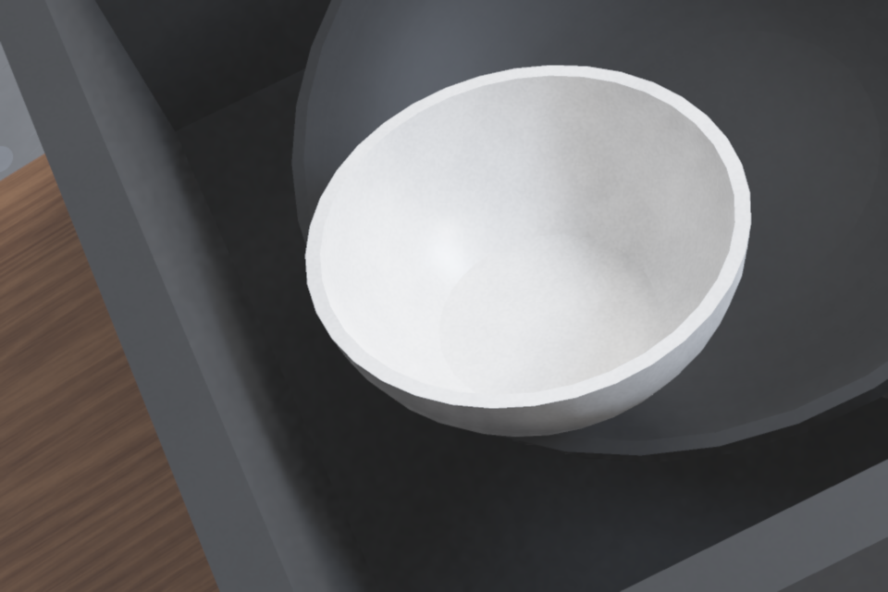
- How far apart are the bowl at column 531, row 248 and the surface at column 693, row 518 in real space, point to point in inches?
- 3.9 inches
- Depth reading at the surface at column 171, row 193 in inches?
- 17.6 inches
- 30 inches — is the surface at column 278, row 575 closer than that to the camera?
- yes
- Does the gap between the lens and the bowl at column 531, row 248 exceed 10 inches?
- yes
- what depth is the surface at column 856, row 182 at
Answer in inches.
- 17.0 inches
